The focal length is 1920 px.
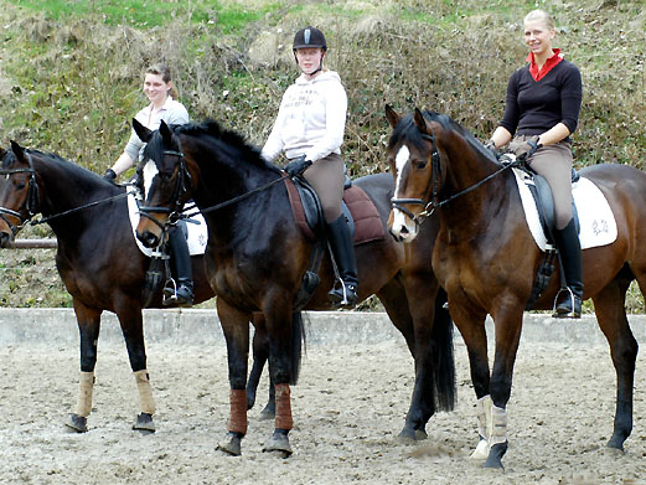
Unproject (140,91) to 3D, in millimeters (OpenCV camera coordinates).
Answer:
(-3097, -2571, 32658)

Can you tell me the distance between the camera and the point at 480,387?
12.1 meters

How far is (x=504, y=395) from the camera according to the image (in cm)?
1145

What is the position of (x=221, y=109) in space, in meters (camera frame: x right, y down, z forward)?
(-1.69, -2.20, 31.91)

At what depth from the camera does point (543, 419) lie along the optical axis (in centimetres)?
1469

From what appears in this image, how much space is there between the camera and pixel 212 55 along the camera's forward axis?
111 ft

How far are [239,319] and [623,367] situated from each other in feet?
8.83

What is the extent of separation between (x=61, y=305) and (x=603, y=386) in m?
9.86

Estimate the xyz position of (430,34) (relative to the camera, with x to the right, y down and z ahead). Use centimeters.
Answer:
(182, -352, 3242)

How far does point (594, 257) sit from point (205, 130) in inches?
106

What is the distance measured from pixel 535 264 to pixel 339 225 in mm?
1734

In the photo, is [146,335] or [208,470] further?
[146,335]

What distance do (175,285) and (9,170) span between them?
150 cm

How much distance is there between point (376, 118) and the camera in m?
29.9

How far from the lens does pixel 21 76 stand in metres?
33.8

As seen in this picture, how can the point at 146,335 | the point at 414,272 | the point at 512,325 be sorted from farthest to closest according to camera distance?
the point at 146,335 → the point at 414,272 → the point at 512,325

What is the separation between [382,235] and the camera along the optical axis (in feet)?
46.1

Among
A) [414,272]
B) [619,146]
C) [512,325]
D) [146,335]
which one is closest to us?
[512,325]

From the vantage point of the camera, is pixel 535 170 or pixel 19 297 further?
pixel 19 297

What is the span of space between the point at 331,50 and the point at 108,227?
1763 cm

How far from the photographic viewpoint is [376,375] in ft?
61.1

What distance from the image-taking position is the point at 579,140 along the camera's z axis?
28619mm

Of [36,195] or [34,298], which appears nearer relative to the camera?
[36,195]
